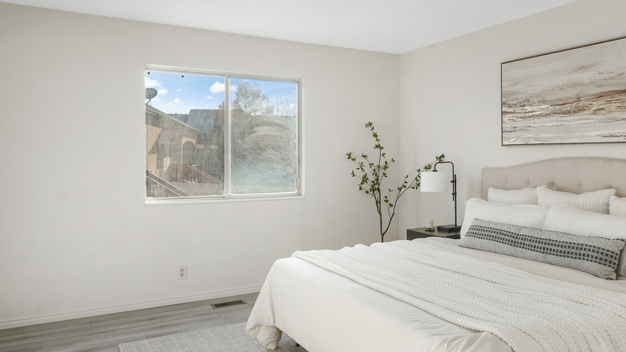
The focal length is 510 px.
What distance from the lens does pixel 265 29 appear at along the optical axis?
4659 mm

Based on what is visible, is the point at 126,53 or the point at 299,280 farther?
the point at 126,53

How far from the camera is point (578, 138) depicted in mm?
3646

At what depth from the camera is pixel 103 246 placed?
14.4ft

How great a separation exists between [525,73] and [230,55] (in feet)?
8.77

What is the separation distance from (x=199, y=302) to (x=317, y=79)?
96.8 inches

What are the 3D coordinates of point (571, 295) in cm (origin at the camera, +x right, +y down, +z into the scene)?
(124, 57, 236)

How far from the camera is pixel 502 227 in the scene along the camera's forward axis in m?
3.52

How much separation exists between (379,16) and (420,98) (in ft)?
4.70

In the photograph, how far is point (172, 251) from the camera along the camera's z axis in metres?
4.64

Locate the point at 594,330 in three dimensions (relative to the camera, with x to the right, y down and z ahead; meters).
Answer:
(1.15, 0.63, 2.01)

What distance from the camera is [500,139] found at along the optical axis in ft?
14.3

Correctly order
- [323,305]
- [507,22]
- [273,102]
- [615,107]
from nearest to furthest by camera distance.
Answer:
1. [323,305]
2. [615,107]
3. [507,22]
4. [273,102]

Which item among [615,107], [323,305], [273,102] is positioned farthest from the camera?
[273,102]

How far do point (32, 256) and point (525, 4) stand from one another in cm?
430

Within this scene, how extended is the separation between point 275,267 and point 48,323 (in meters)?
2.05

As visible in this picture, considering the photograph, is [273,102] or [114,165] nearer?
[114,165]

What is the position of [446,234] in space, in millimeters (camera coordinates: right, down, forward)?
(1213, 530, 4513)

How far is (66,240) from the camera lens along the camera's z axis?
4258 mm

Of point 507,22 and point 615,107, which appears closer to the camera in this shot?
point 615,107

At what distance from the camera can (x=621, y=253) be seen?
9.24 ft

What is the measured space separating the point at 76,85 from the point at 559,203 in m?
3.87

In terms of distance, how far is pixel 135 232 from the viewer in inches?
177
